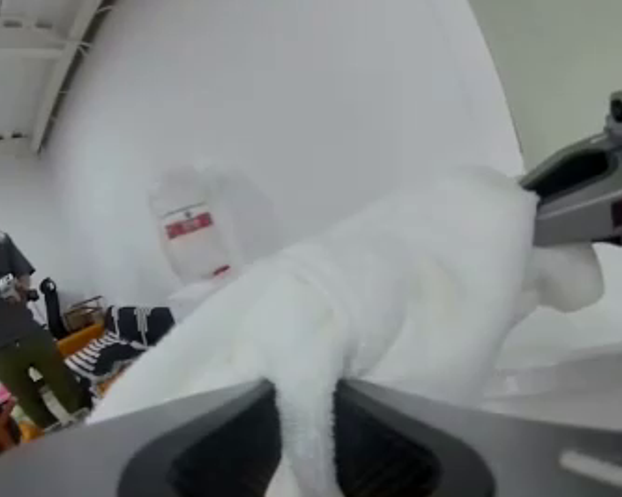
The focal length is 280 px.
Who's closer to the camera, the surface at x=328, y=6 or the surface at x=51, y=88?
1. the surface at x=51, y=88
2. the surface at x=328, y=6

2

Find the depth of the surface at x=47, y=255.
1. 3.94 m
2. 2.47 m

2

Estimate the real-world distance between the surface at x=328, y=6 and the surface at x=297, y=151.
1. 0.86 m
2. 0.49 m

2

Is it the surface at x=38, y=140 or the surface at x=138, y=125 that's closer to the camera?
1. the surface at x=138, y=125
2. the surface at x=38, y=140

1

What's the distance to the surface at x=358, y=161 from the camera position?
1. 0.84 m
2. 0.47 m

1

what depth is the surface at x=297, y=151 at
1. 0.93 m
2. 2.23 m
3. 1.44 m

1

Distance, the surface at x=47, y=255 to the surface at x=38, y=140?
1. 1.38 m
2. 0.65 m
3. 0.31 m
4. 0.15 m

1

